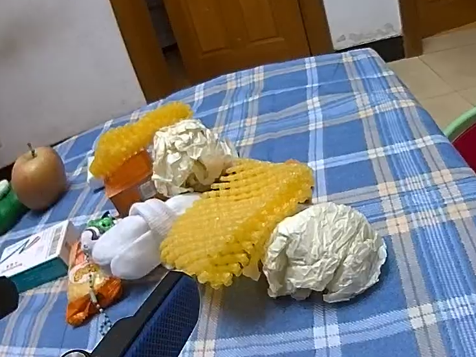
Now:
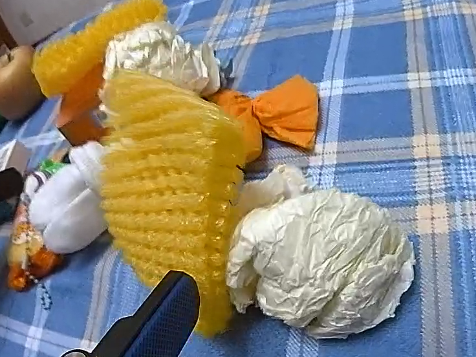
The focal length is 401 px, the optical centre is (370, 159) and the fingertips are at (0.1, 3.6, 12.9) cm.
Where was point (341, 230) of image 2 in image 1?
[339, 223]
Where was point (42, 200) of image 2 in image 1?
[105, 242]
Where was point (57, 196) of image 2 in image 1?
[121, 238]
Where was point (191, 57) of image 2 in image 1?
[219, 142]
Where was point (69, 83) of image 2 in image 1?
[120, 163]
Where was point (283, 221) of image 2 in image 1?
[304, 220]
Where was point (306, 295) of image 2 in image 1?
[323, 264]
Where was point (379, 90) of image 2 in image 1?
[349, 162]
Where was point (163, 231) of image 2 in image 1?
[223, 243]
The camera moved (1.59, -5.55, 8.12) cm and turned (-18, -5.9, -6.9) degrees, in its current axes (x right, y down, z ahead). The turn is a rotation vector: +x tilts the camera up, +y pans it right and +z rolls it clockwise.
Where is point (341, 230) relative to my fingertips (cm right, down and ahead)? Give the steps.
In image 1: (339, 223)
Lens distortion: small
With the camera's turn undone = (339, 223) rotated by (18, 5.9, 6.9) degrees = (381, 94)
Disparity in y = 94 − 230 = -136 px
Pixels from centre = 94 − 159 = -65 px
Depth = (focal length × move down − pixels from centre × move ahead) ÷ disparity = (401 × (-5.55) − (-65) × 8.12) ÷ (-136) = (-2225.55 − (-527.8)) ÷ (-136) = -1697.75 ÷ (-136) = 12.5 cm
Right of the camera = (x − centre x) × depth ÷ focal length = (341 − 370) × 12.5 ÷ 401 = -0.9 cm
Down from the camera = (y − centre y) × depth ÷ focal length = (230 − 159) × 12.5 ÷ 401 = 2.2 cm
Offset = (right, down, depth) − fingertips = (-0.9, 2.2, 12.5) − (0.1, 3.6, 12.9) = (-1.0, -1.4, -0.4) cm
Between the fingers? maybe
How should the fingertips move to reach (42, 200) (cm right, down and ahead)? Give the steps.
In image 1: (105, 242)
Lens distortion: too large to triangulate
Estimated depth ≈ 14.6 cm
Right of the camera ≈ -16.0 cm
Down from the camera ≈ 2.0 cm
Offset = (right, down, depth) − fingertips = (-16.0, 2.0, 14.6) − (0.1, 3.6, 12.9) = (-16.1, -1.6, 1.7) cm
Between the fingers? no
